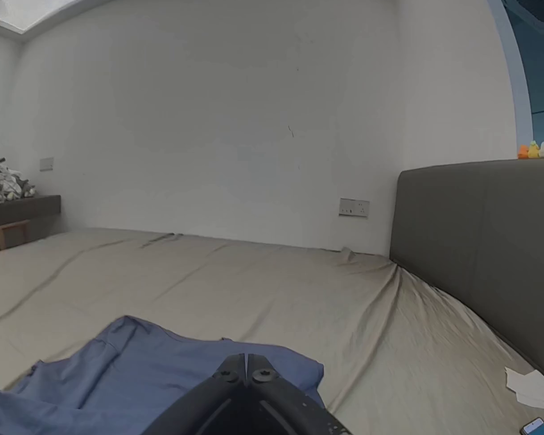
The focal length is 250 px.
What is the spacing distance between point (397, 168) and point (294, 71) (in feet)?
2.659

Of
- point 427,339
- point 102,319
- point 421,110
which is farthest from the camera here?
point 421,110

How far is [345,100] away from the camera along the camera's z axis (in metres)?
1.336

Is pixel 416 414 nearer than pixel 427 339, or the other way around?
pixel 416 414

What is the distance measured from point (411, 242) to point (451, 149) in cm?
48.2

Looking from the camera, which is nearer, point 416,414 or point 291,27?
point 416,414

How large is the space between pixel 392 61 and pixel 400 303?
141.2cm

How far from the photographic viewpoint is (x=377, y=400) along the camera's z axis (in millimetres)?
319

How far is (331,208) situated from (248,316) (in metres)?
0.955

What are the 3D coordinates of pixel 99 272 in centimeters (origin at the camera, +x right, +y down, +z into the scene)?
(-60.5, 18.2, 73.4)

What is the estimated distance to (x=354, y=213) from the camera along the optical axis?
1407 millimetres

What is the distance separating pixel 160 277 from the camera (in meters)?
0.769

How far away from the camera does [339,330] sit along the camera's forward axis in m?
0.547

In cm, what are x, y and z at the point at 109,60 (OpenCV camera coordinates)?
(-109.2, -114.3, 131.5)

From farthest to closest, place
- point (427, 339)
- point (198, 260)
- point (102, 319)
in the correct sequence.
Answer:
1. point (198, 260)
2. point (427, 339)
3. point (102, 319)

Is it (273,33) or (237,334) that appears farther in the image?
(273,33)

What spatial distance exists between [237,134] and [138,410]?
134.5cm

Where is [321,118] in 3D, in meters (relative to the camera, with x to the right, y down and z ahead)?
(0.283, -0.558, 1.353)

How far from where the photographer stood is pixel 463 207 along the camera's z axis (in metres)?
0.742

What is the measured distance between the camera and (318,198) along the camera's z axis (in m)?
1.403

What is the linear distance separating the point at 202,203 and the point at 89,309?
3.193 ft

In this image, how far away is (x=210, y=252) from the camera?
1.134 meters

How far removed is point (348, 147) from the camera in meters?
1.366
